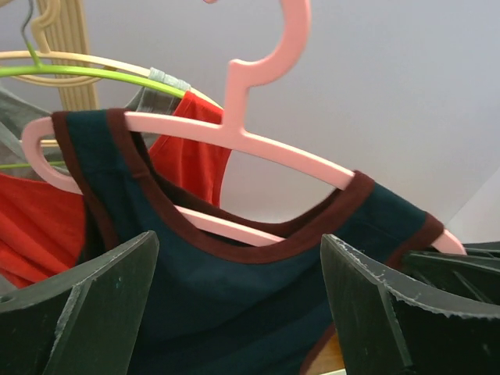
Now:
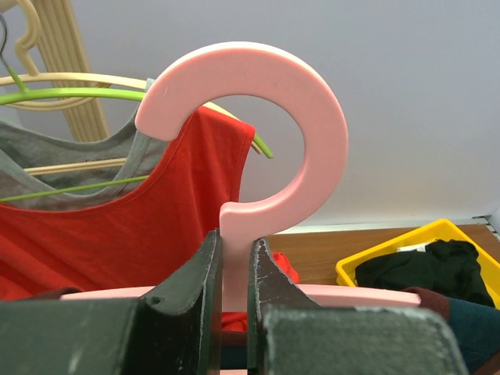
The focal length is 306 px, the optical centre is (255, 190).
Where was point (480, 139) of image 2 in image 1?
[437, 156]
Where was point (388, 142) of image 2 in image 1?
[357, 152]
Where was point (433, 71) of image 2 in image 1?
[399, 91]
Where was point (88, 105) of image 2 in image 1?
[85, 87]
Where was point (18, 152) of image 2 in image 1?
[14, 125]
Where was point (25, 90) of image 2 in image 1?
[39, 64]
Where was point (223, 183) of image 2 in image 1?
[209, 170]
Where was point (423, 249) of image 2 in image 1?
hidden
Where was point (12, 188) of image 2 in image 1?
[5, 158]
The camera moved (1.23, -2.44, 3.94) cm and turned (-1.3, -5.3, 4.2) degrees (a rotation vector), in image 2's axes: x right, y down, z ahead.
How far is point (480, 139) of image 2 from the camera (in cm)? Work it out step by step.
In image 1: (437, 156)
Lens distortion: small
Without the rotation = (437, 156) rotated by (1.3, 5.3, -4.2) degrees = (475, 131)
Disparity in y = 131 - 139 = -8 px, too small to triangulate
Depth by eye: about 70.9 cm
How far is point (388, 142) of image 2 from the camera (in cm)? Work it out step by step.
In image 1: (357, 152)
Lens distortion: small
Without the rotation = (357, 152) rotated by (1.3, 5.3, -4.2) degrees = (386, 135)
Disparity in y = 135 - 142 = -7 px, too small to triangulate
Depth by eye: about 68.1 cm
